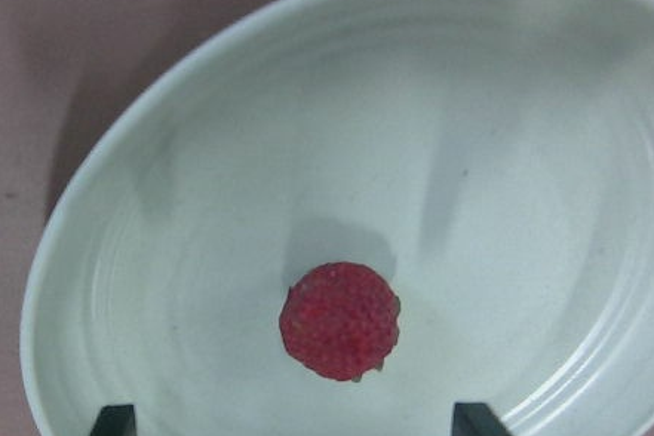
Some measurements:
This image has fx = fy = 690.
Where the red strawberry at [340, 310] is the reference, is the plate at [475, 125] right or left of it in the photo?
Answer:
right
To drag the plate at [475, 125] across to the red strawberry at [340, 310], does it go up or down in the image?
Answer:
down
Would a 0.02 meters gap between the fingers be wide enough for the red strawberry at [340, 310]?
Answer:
nope
